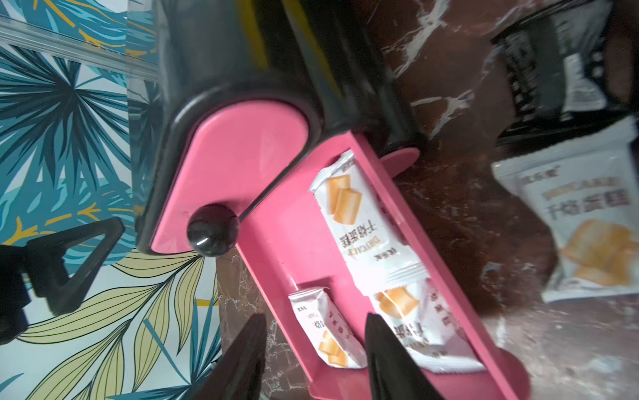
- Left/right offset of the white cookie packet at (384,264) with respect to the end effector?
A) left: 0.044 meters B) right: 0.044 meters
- B
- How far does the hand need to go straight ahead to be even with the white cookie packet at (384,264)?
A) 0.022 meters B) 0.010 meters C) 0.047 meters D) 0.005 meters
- C
